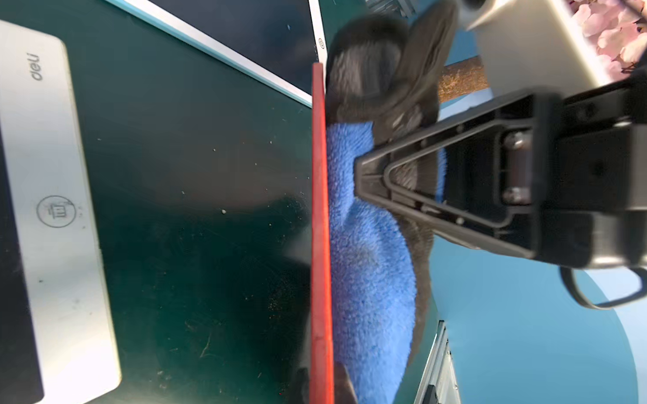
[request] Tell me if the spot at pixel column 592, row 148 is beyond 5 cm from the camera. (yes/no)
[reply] yes
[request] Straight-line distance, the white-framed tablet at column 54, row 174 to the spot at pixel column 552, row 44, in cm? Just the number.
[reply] 22.0
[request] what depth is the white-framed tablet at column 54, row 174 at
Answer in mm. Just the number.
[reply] 125
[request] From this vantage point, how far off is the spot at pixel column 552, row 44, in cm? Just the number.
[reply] 12.5
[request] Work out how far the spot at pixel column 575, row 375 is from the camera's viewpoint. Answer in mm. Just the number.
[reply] 586
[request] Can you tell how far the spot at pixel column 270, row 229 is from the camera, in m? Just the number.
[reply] 0.240
